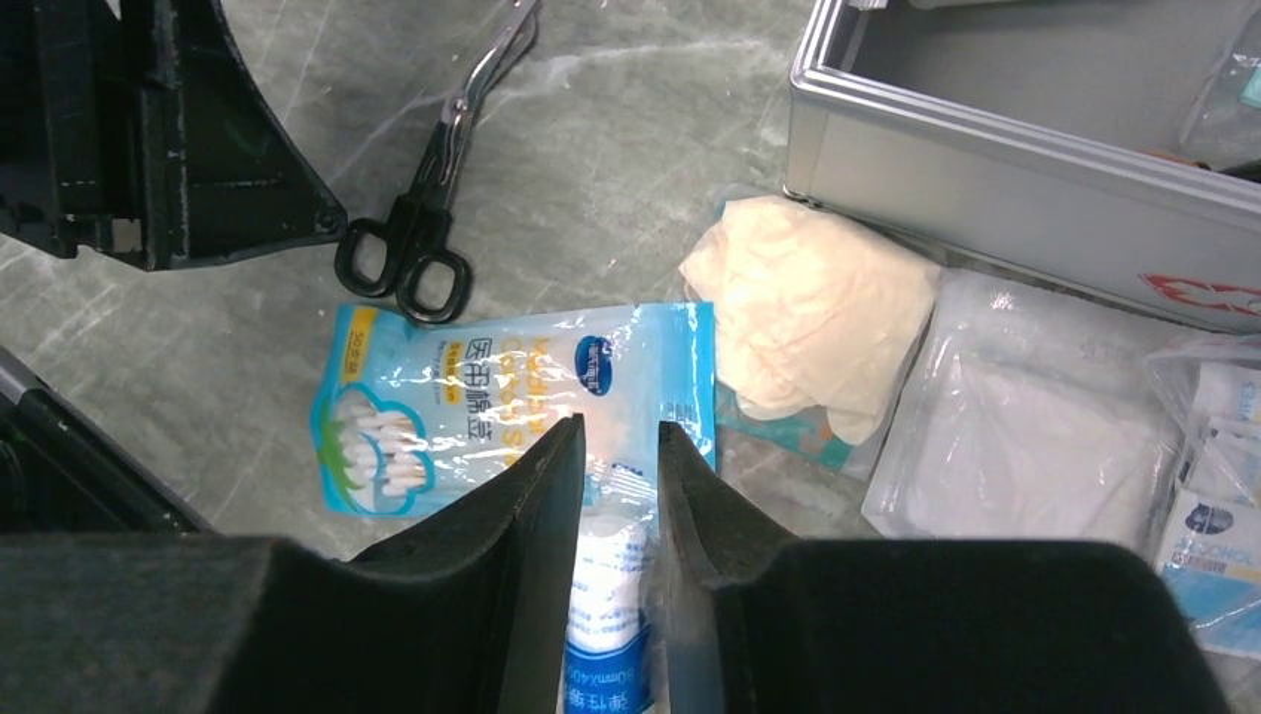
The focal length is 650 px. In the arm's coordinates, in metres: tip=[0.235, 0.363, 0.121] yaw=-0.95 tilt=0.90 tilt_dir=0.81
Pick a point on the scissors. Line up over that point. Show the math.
Scissors: pixel (414, 231)
Spot straight below the gripper: (689, 404)
Error right in the image ≈ -0.118 m
Error up in the image ≈ 0.072 m
Image right, in the arm's axes = (cos(yaw), sin(yaw)) = (cos(-0.95), sin(-0.95)) = (0.582, -0.813)
Image up, in the arm's axes = (-sin(yaw), cos(yaw)) = (0.813, 0.582)
Move = error right · image right + error up · image up = -0.118 · (0.582, -0.813) + 0.072 · (0.813, 0.582) = (-0.010, 0.138) m
Goal = tip + move = (0.235, 0.363) + (-0.010, 0.138) = (0.225, 0.501) m
Length of the move = √((-0.010)² + 0.138²) = 0.138 m
Lined up before the move (within 0.02 m)? 0.138 ≥ 0.02, so no
